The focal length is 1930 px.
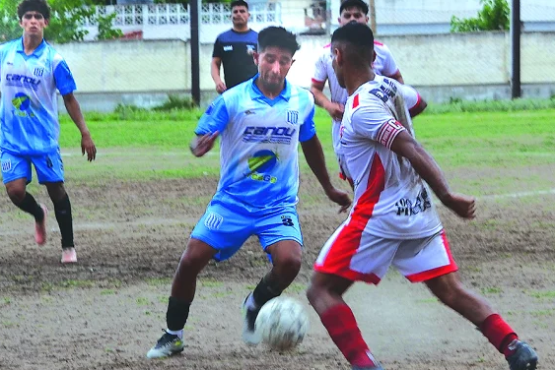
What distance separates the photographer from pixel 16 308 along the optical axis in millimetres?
12965

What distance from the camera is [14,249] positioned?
56.8 feet

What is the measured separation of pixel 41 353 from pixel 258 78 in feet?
6.49

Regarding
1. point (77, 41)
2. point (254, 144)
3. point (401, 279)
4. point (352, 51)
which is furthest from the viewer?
point (77, 41)

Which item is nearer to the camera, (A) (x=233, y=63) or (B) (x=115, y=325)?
(B) (x=115, y=325)

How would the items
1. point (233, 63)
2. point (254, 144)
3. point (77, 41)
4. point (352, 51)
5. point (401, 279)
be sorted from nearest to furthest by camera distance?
1. point (352, 51)
2. point (254, 144)
3. point (401, 279)
4. point (233, 63)
5. point (77, 41)

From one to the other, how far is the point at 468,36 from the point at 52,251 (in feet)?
147

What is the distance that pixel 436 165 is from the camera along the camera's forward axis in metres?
8.51

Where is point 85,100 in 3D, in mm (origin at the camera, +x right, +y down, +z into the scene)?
(-5627, -2467, 56646)

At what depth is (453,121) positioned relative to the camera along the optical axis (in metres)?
43.3

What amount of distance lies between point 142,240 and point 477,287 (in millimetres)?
4786

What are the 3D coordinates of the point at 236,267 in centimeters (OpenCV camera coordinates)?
(-33, 66, 1553)

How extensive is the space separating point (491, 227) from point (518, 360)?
33.3ft

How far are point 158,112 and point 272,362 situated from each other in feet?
134

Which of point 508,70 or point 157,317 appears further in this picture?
point 508,70

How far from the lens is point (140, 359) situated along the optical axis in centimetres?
1043

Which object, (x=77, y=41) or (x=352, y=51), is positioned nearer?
(x=352, y=51)

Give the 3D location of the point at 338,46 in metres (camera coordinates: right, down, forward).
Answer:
(0.29, -0.65, 9.02)

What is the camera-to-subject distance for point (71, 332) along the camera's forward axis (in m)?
11.7

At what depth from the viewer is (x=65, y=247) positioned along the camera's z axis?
52.3 ft

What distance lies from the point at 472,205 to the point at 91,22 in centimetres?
7185

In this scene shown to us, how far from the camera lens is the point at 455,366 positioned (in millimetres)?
9951

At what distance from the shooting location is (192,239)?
10674 mm
